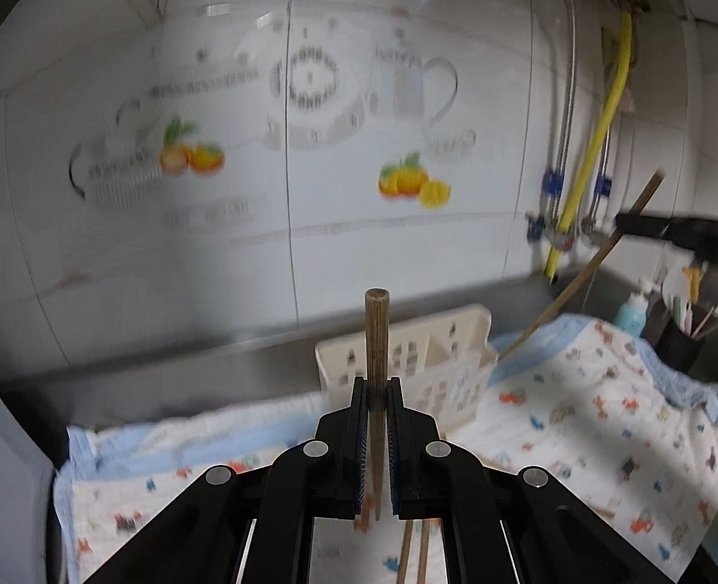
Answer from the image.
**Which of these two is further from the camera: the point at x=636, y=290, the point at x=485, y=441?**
point at x=636, y=290

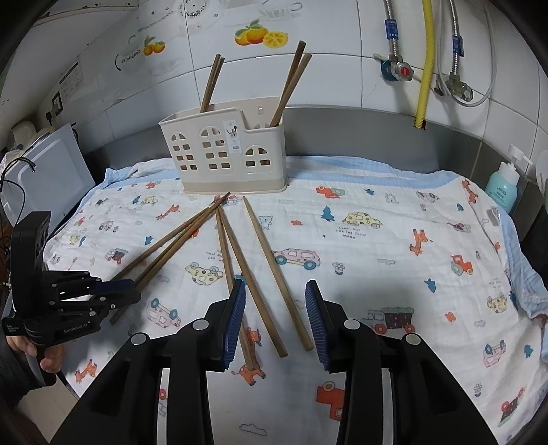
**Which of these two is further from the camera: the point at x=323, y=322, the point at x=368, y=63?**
point at x=368, y=63

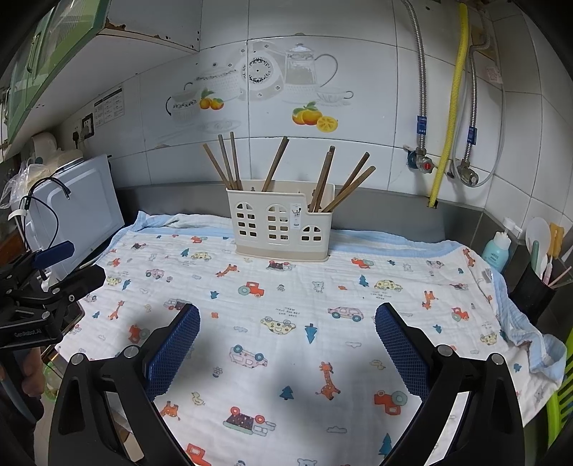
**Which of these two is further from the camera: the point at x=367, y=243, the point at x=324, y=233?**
point at x=367, y=243

